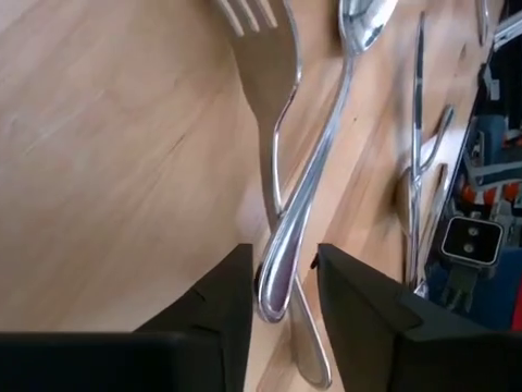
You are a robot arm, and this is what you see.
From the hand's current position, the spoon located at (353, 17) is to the right.
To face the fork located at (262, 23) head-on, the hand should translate 6mm left and 68mm up.
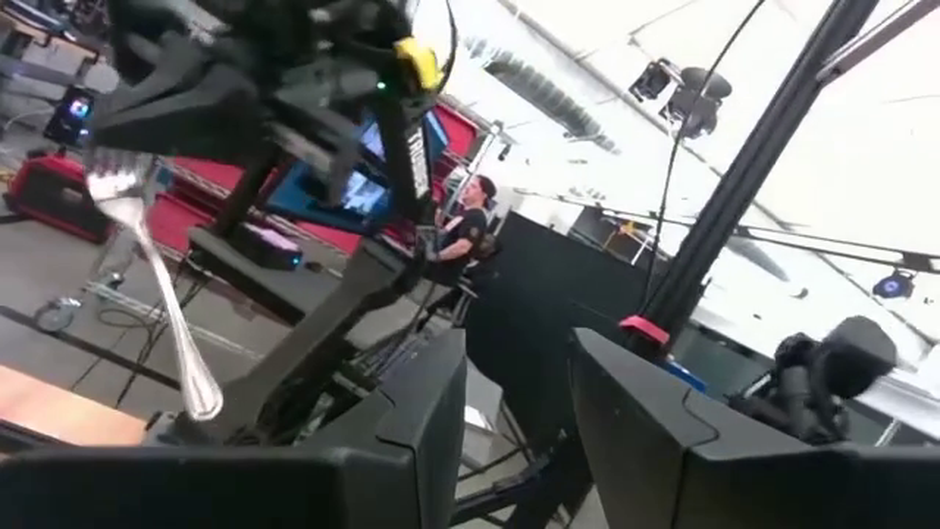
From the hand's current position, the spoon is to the left.
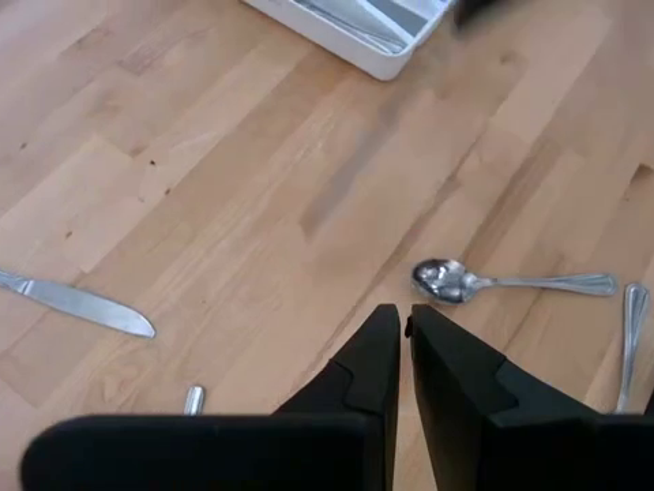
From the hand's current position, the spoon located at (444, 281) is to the right.
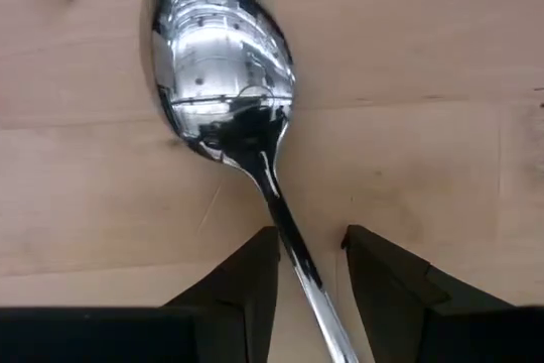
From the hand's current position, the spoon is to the left.
